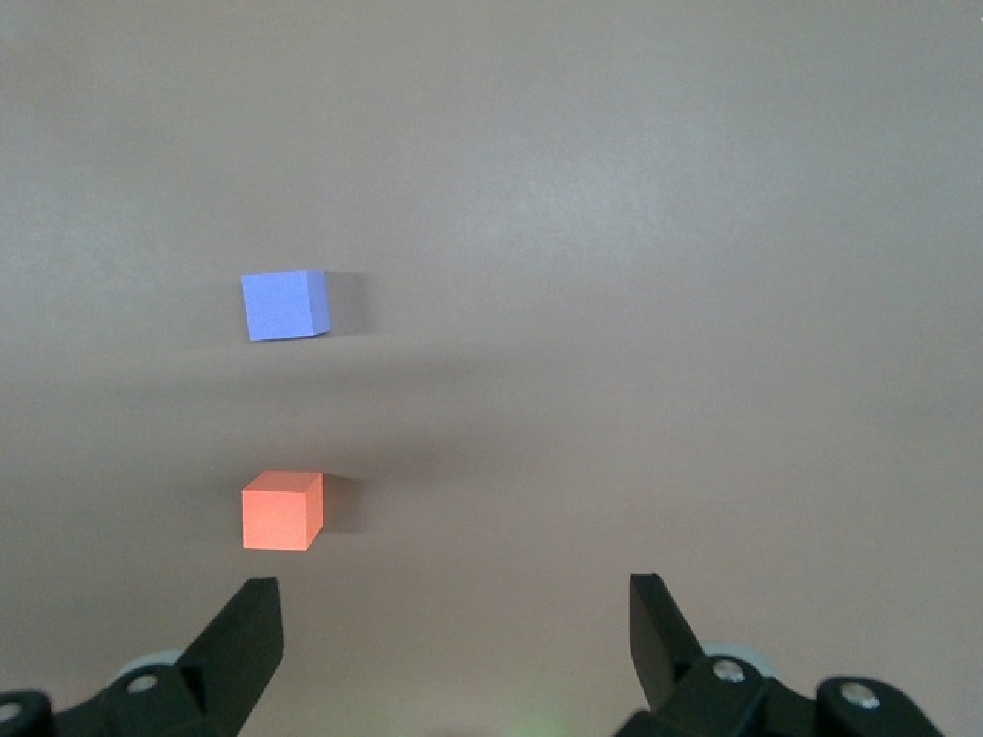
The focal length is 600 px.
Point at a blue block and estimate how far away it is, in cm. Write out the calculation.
Location: (284, 300)
Edges: (246, 308), (327, 302)
Span in pixels = √((327 - 246)² + (308 - 302)²) = 81 px
Actual span ≈ 7.4 cm
Depth = focal length · actual span / span in pixels = 600 · 7.4 / 81 = 54.8 cm
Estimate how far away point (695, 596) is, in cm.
64.8
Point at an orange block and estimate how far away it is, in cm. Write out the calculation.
Location: (281, 499)
Edges: (242, 509), (321, 512)
Span in pixels = √((321 - 242)² + (512 - 509)²) = 79 px
Actual span ≈ 7.4 cm
Depth = focal length · actual span / span in pixels = 600 · 7.4 / 79 = 56.2 cm
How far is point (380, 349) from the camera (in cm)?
60.4
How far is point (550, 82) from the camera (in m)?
0.562
